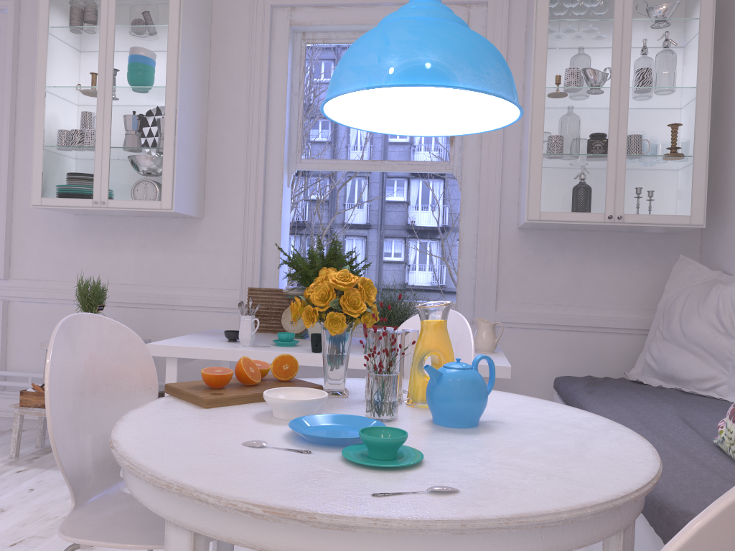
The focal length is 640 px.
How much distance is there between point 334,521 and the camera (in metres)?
0.86

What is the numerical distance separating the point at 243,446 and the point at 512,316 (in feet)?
8.16

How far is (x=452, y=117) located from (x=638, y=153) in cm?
140

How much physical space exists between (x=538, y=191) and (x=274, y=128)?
1569 mm

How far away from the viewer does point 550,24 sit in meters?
3.06

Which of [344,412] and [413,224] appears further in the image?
[413,224]

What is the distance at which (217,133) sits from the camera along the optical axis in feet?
12.2

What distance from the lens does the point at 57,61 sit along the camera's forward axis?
3.42m

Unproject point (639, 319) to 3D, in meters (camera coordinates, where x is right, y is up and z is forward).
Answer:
(1.43, -0.23, 3.36)

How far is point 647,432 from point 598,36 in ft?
6.32

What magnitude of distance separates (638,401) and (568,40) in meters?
1.71

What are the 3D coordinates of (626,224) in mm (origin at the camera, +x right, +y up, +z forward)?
(1231, 240, 3020)

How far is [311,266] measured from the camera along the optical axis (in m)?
3.04

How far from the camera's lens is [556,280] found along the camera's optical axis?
3439 millimetres

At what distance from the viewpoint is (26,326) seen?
3.88 m

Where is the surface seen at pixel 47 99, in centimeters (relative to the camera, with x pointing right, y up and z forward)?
(-173, 95, 343)

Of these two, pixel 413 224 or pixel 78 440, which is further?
pixel 413 224

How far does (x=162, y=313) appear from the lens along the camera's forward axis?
375 cm

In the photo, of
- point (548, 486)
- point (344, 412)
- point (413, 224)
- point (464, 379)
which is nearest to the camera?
point (548, 486)

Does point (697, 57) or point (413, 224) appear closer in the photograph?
point (697, 57)

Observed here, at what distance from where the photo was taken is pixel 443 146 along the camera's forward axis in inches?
145

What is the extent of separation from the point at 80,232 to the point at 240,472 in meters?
3.24

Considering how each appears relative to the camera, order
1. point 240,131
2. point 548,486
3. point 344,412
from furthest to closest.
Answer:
point 240,131, point 344,412, point 548,486
